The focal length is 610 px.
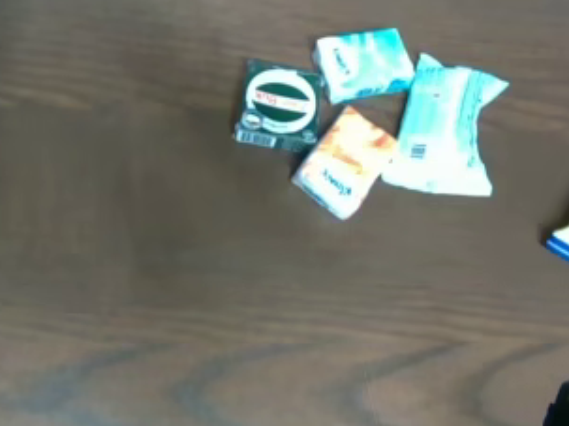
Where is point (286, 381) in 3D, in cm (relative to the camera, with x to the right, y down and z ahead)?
(0.0, 11.9, 43.4)

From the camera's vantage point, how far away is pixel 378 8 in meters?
0.556

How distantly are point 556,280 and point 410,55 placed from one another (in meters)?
0.225

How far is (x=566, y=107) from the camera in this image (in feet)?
1.837

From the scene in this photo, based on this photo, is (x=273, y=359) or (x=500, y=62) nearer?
(x=273, y=359)

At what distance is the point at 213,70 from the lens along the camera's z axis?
1.650 feet

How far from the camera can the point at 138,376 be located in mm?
415

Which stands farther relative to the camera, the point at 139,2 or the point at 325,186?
the point at 139,2

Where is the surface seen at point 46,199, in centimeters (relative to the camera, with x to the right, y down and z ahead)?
(-17.7, -1.0, 44.1)

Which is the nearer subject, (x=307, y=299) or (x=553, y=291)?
(x=307, y=299)

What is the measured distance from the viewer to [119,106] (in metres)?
0.477

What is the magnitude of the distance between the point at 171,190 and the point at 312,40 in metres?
0.186

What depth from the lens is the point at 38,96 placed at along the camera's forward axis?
46.6 cm

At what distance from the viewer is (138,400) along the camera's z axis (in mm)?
411

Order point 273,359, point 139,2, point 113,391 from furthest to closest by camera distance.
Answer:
point 139,2, point 273,359, point 113,391

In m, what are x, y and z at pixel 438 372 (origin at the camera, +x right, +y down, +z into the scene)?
(0.112, 0.117, 0.458)

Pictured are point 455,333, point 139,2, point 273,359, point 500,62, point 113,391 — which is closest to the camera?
point 113,391

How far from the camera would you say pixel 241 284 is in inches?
17.74

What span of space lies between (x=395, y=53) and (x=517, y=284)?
0.688 feet

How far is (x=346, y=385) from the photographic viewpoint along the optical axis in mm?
442

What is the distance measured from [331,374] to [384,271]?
8.9cm

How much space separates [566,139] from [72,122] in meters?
0.420

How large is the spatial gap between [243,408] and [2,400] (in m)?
0.161
